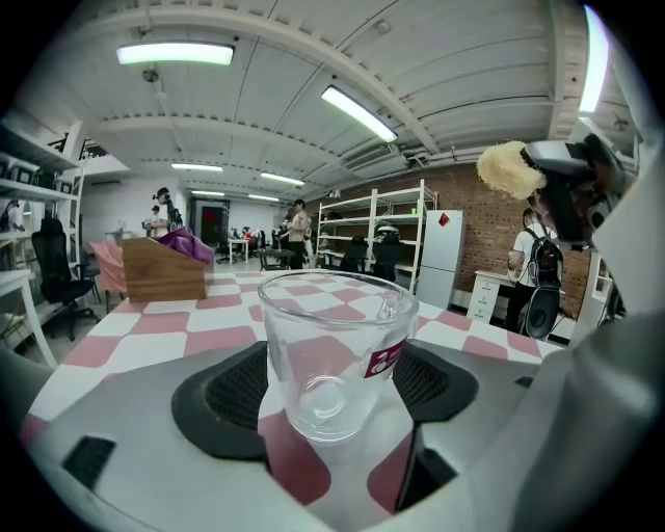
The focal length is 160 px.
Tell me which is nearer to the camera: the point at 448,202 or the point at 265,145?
the point at 448,202

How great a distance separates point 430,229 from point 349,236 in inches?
96.33

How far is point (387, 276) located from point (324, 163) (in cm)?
332.2

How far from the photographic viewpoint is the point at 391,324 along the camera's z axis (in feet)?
0.177

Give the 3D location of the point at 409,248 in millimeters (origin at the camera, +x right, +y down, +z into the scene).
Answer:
(1459, -331, 2820)

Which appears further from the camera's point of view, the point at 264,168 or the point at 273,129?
the point at 264,168

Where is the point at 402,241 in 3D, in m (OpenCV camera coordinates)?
(1.125, -0.401, 2.422)

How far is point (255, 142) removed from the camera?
2609mm

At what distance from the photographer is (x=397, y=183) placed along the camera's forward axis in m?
3.101

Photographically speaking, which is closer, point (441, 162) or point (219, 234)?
point (441, 162)

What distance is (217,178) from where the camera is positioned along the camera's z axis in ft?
13.362

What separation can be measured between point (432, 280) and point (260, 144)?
420.5 cm

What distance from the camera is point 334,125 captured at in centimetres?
214.5

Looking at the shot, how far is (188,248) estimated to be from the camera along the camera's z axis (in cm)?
22.3

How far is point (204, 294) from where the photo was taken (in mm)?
250

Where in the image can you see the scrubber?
(512, 170)

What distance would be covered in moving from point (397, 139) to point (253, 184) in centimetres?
485.4

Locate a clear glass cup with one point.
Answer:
(335, 350)

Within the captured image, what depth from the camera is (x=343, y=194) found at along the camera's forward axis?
4523 millimetres
